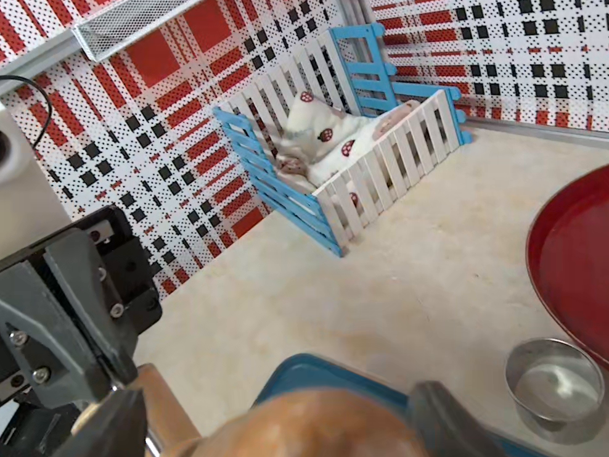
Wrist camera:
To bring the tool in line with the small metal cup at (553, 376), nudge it right.
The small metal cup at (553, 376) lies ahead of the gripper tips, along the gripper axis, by 0.202 m.
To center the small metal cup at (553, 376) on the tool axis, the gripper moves 0.254 m to the right and 0.229 m down.
